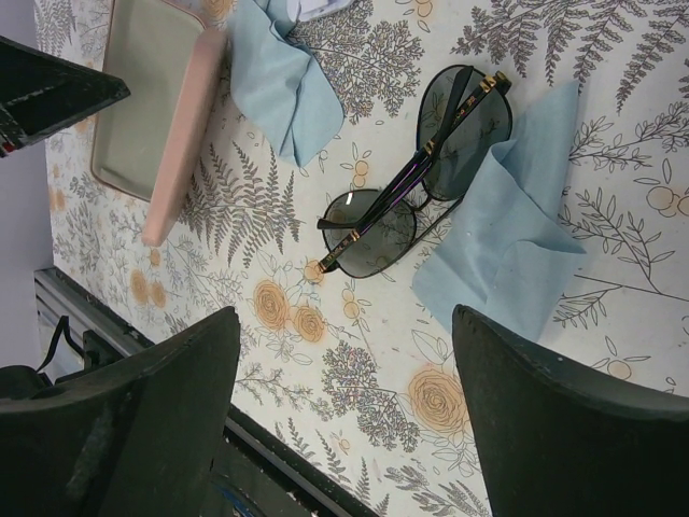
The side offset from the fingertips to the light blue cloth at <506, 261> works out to 7.8cm right.
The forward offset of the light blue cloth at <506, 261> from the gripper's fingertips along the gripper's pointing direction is 5.0cm.
